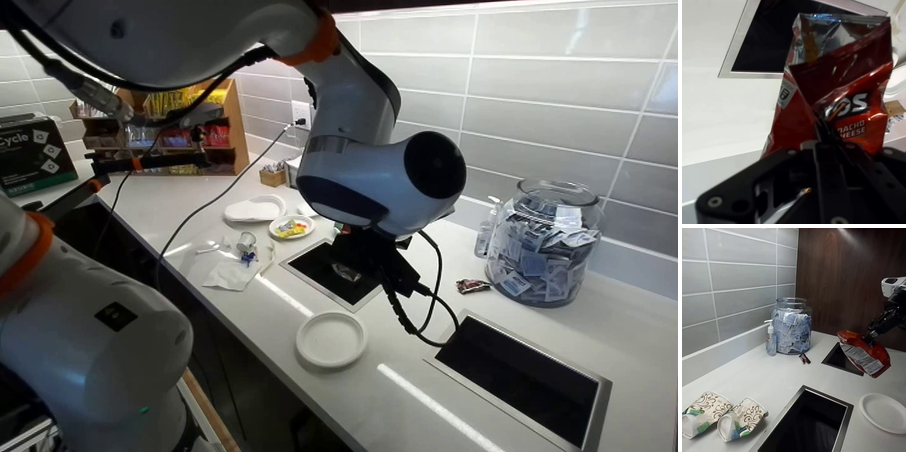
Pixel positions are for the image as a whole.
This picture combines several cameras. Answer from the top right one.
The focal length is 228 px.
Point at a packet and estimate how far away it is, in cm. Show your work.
Location: (798, 121)
Endpoints: (781, 83), (884, 92)
Apparent span = sqrt((884 - 781)**2 + (92 - 83)**2) = 103 px
Real span ~ 6.8 cm
Distance = focal length * real span / apparent span = 228 * 6.8 / 103 = 15.1 cm
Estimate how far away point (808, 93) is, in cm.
14.5
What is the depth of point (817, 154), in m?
0.118
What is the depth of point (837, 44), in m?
0.143
